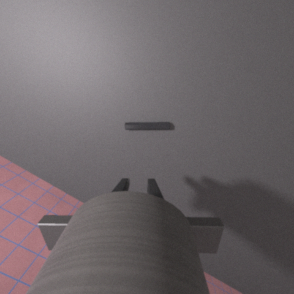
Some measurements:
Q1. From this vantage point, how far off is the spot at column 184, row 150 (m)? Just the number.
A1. 0.180

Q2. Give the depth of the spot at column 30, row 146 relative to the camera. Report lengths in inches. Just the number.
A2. 8.0

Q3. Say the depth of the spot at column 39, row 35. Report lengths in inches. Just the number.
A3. 5.9

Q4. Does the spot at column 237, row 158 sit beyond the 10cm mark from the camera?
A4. Yep.

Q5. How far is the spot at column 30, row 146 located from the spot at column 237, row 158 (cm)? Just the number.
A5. 27.5

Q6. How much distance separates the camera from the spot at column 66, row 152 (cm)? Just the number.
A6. 20.0

